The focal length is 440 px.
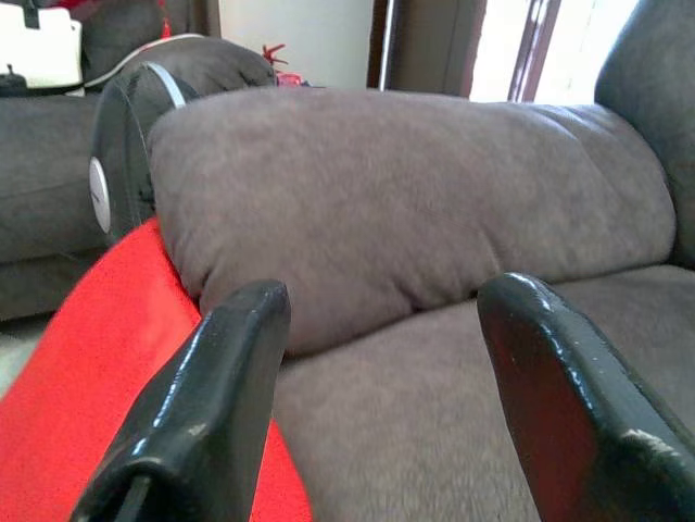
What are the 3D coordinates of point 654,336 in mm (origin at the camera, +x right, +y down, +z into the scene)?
(238, 64, 338)

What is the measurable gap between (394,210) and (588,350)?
0.282 m

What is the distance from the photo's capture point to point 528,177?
0.425 meters

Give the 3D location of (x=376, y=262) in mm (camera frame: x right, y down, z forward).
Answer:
(22, 6, 332)

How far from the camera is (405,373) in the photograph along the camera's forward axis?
0.976ft

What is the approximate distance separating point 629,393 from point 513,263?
0.349 meters

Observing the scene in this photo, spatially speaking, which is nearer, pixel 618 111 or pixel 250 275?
pixel 250 275

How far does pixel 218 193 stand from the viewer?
31.1 centimetres

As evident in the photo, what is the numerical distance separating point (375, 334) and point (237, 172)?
15.8 cm

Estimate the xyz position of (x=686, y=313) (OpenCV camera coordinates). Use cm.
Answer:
(29.3, 5.1, 37.7)

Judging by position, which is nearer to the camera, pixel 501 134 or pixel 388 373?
pixel 388 373

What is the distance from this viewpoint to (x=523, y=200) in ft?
1.349

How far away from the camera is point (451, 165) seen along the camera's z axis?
15.31 inches

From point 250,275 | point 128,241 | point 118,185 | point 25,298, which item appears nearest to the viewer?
point 250,275

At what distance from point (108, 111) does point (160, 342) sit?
19.58 inches

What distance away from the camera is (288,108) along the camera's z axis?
0.371 meters

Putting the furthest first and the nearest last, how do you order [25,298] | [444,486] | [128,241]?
[25,298] → [128,241] → [444,486]

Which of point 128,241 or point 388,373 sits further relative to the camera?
point 128,241

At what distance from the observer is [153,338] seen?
0.904 ft

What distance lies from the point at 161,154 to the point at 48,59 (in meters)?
0.827

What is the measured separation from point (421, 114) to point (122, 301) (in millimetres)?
307

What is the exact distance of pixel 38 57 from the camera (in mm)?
933

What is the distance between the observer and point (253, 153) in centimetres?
32.8
